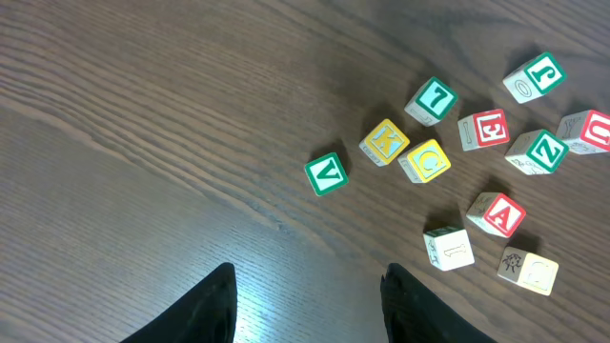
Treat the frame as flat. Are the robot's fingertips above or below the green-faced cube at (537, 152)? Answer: below
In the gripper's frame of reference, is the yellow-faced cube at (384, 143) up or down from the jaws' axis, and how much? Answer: 2.5 cm down
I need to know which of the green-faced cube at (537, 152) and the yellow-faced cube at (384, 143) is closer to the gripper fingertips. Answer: the yellow-faced cube
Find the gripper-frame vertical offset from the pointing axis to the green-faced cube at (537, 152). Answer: 3.2 cm down
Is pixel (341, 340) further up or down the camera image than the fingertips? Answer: down
